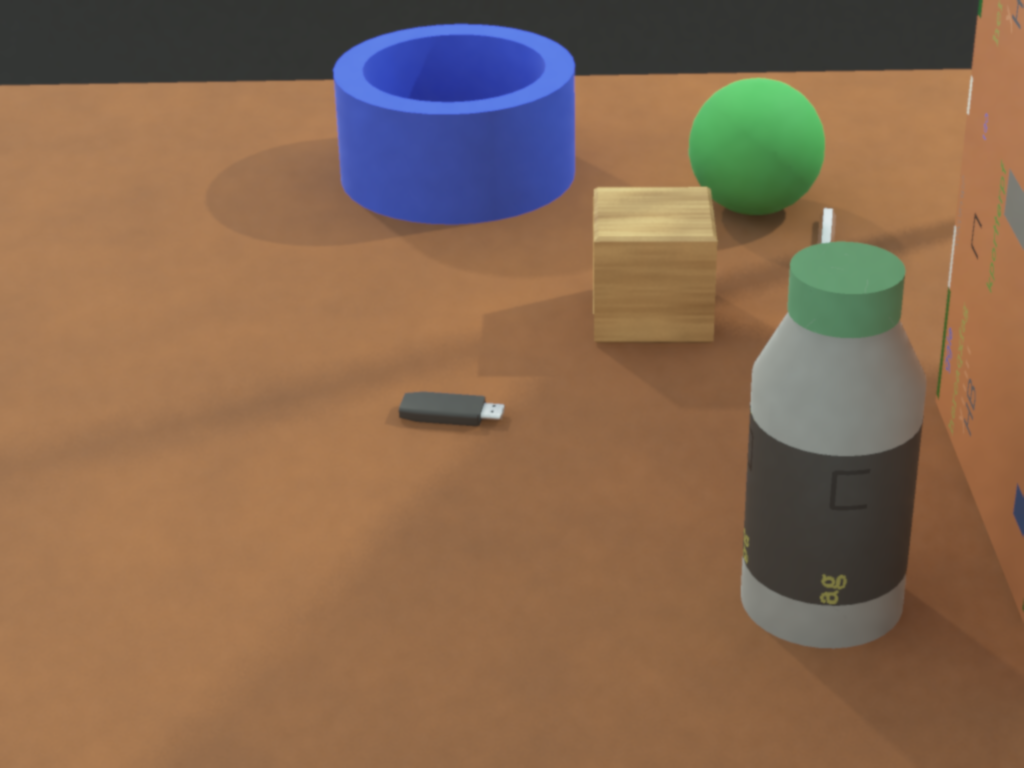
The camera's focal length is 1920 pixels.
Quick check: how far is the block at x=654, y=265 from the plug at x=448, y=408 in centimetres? 9.2cm
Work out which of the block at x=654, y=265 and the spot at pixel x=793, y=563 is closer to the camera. the spot at pixel x=793, y=563
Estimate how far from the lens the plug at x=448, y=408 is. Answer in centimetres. 64.6cm
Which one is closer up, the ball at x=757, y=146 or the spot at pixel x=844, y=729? the spot at pixel x=844, y=729
